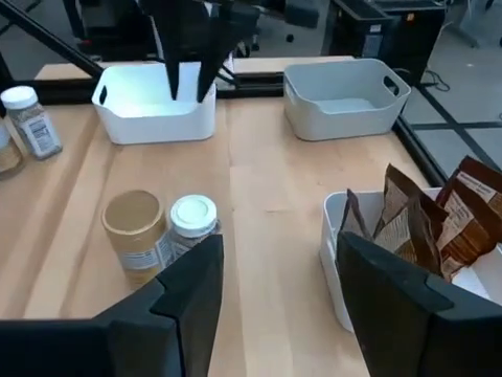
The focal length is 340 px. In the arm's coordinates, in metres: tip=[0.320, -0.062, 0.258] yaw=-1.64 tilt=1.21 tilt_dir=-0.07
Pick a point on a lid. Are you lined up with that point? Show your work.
Lid: at (195, 208)
Where the gripper would land if lowered vertically: below the picture
Gap right in the picture ≈ -0.059 m
Gap up in the picture ≈ 0.166 m
Picture right, in the arm's axes = (cos(yaw), sin(yaw)) = (cos(-1.64), sin(-1.64)) = (-0.069, -0.998)
Picture up, in the arm's axes = (-sin(yaw), cos(yaw)) = (0.998, -0.069)
Move = gap right · picture right + gap up · picture up = -0.059 · (-0.069, -0.998) + 0.166 · (0.998, -0.069) = (0.170, 0.047) m
Target = tip + move = (0.320, -0.062) + (0.170, 0.047) = (0.490, -0.015) m
Distance to move = √(0.170² + 0.047²) = 0.176 m
Lined up (within 0.02 m)? 0.176 ≥ 0.02, so no
